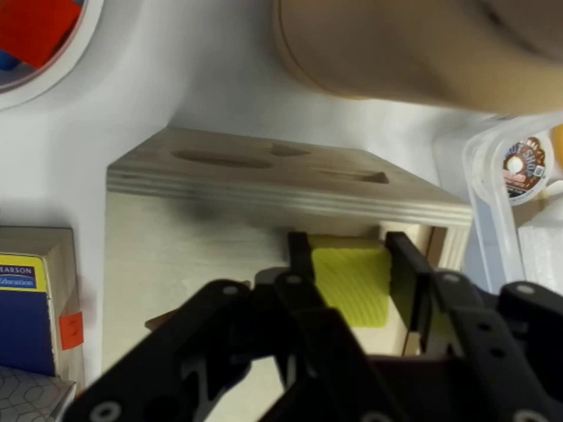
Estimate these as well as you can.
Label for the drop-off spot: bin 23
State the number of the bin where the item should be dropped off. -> Bin 23
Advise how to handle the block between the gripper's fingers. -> Keep a firm, steady grip and line it up with a matching hole before letting go.
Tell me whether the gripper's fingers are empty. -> No, they're holding something.
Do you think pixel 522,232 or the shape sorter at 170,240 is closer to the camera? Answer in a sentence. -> Comparing pixel 522,232 and the shape sorter at 170,240, the smaller distance from the camera belongs to the shape sorter at 170,240.
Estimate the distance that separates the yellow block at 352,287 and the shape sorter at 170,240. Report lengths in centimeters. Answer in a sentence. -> The vector from the yellow block at 352,287 to the shape sorter at 170,240 has a length of 7.1 cm.
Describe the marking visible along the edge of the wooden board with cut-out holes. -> It has thin, layered stripes like those of plywood.
